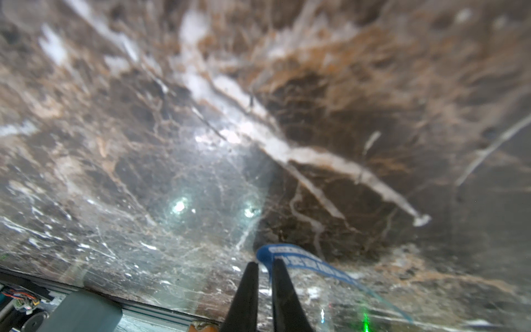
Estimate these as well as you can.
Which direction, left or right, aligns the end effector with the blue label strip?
right
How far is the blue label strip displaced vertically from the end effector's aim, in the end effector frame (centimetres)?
up by 1.2 cm
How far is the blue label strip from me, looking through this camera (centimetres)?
8.7 cm
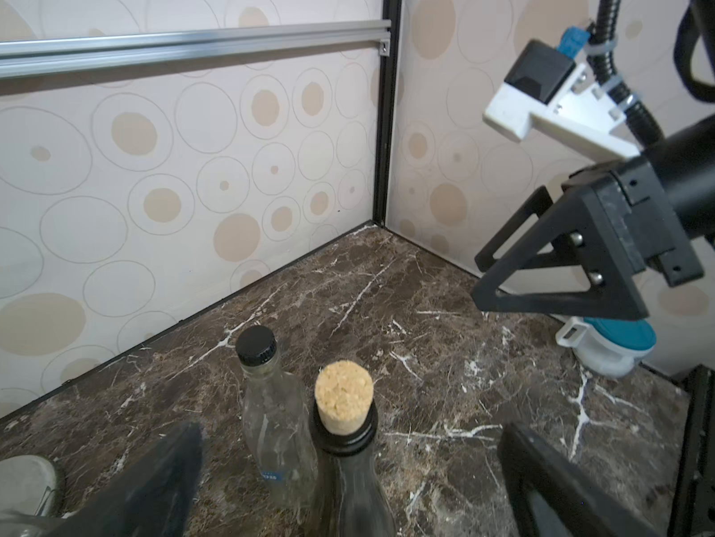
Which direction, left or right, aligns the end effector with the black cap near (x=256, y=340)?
left
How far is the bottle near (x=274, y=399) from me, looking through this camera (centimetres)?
25.0 cm
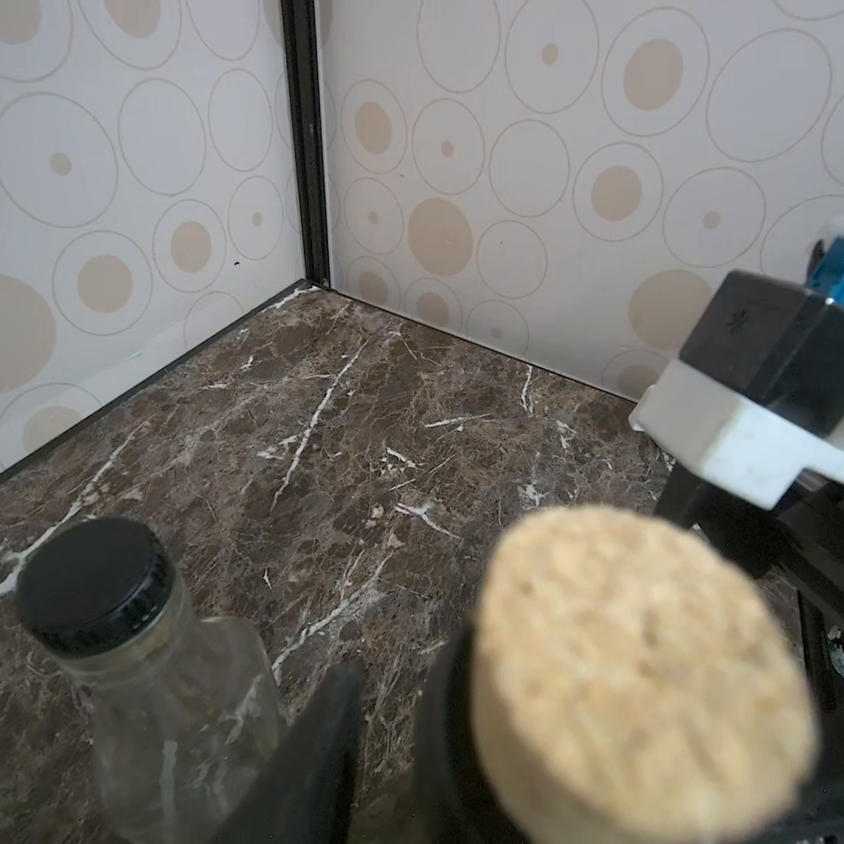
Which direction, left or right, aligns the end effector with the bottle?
left
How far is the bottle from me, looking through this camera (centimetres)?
12.9 cm
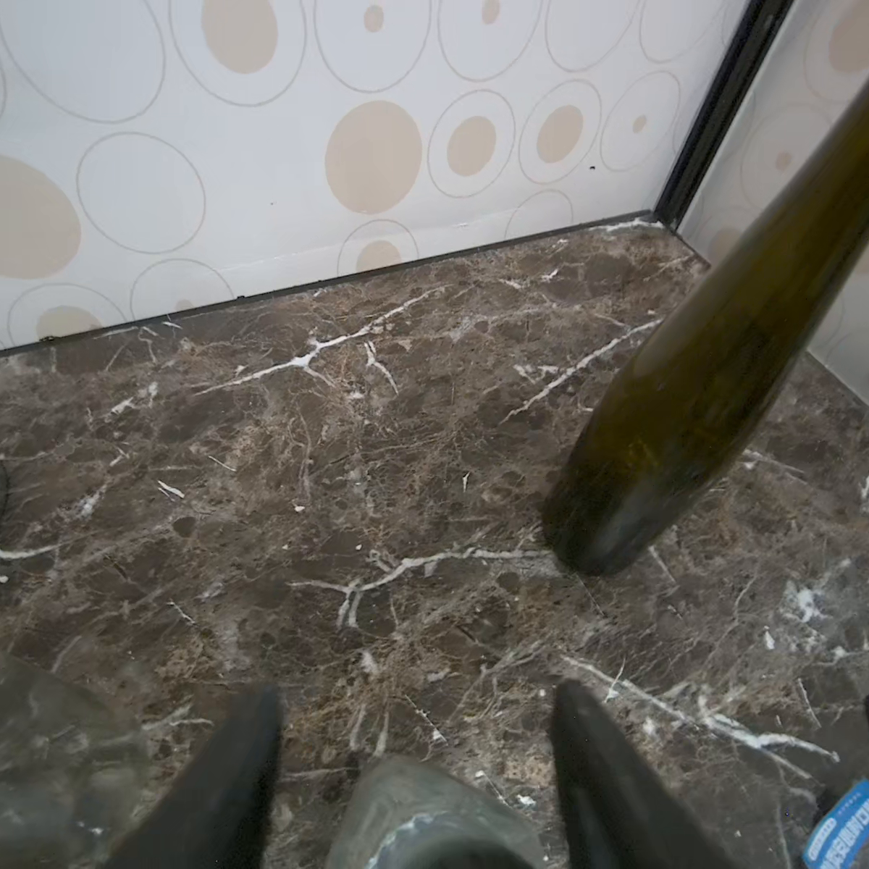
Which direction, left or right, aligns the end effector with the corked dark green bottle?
right
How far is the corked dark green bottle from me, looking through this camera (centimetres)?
23.3 cm
